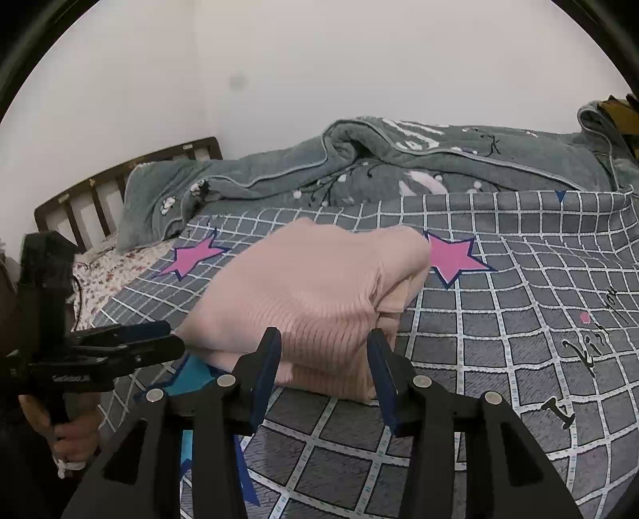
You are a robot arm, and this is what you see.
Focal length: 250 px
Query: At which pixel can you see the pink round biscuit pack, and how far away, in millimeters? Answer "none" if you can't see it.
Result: none
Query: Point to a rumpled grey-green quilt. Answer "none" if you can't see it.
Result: (399, 160)
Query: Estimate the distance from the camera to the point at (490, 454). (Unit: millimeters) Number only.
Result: 41
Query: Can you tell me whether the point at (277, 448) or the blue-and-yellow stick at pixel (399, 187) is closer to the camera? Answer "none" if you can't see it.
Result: none
